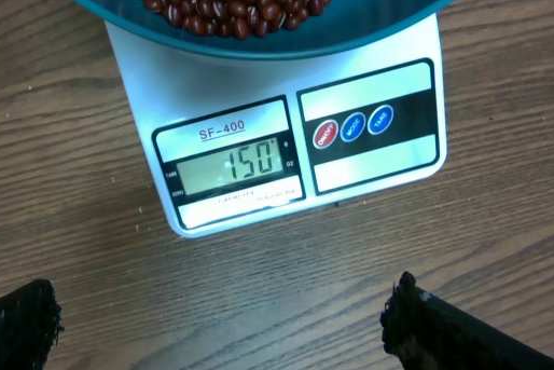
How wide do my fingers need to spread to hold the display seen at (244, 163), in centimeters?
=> 1.7 cm
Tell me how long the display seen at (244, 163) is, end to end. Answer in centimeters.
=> 5.2 cm
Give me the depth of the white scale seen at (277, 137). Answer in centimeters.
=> 17.6 cm
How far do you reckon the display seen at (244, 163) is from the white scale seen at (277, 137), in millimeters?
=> 21 mm
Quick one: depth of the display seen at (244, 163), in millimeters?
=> 179 mm
